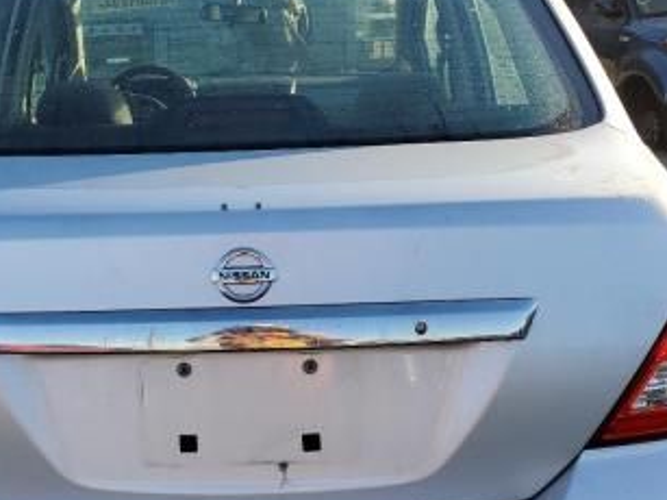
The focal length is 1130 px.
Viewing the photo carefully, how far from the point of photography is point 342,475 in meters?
1.74

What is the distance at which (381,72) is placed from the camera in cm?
241

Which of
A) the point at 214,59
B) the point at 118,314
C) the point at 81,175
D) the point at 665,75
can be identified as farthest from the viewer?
the point at 665,75

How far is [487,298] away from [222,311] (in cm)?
39

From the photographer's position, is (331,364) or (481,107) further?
(481,107)

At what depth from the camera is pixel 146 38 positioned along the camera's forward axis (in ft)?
8.40

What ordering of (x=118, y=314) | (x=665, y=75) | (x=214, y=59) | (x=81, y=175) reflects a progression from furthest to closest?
(x=665, y=75) → (x=214, y=59) → (x=81, y=175) → (x=118, y=314)

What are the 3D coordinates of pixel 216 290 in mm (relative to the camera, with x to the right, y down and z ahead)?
(-175, 59, 1667)

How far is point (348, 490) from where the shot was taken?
1.75m

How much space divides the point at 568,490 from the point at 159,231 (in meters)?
0.75

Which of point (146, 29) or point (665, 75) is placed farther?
point (665, 75)

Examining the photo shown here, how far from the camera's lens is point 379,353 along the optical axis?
1695mm

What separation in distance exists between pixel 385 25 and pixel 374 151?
532 millimetres

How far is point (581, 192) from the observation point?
6.09ft

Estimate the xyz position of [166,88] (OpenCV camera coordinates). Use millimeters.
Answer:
(-356, -342, 2405)

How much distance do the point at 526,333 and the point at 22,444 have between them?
2.57ft

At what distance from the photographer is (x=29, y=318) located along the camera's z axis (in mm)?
1647

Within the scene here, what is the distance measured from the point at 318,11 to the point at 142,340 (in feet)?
3.73

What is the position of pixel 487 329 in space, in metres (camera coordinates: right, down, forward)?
(0.23, 0.12, 1.69)

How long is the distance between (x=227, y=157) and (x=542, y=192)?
1.85 feet

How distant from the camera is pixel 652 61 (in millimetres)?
8839

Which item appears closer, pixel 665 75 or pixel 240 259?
pixel 240 259

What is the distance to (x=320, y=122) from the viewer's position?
222 centimetres
